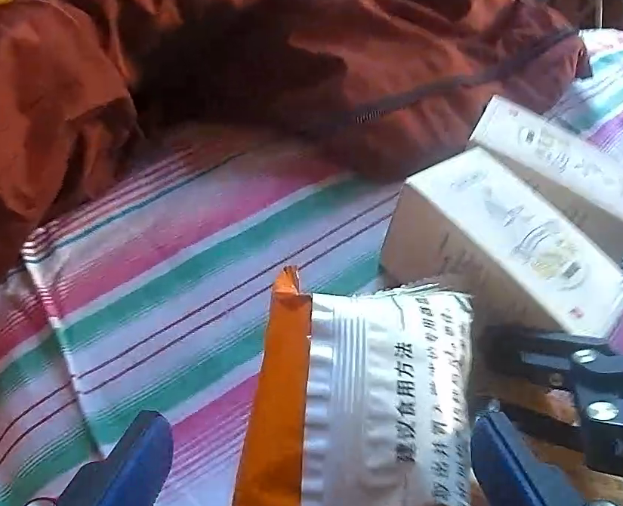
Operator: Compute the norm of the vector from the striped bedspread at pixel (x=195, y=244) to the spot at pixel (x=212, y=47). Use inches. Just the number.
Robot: 4.5
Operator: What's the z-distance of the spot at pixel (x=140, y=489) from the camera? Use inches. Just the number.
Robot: 3.4
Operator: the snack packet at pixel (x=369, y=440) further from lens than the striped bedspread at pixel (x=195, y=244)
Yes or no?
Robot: no
